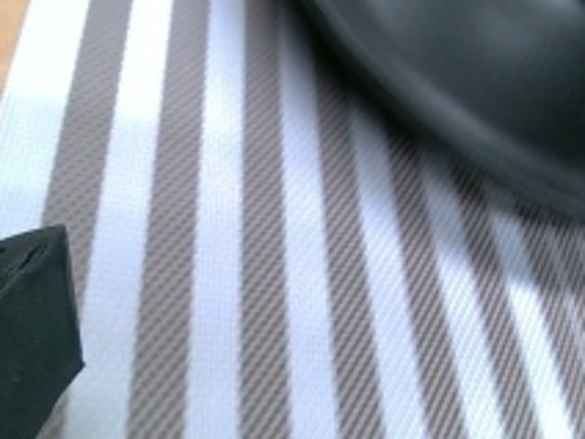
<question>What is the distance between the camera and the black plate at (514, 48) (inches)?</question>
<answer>roughly 9.3 inches</answer>
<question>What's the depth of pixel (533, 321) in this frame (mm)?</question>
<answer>roughly 169 millimetres</answer>
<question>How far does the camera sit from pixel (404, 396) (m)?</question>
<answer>roughly 0.143 metres</answer>
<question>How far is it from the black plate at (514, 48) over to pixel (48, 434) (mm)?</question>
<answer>roughly 213 millimetres</answer>
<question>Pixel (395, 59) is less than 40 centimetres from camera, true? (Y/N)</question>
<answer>Y</answer>
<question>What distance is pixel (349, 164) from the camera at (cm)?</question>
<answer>roughly 17.4 centimetres</answer>
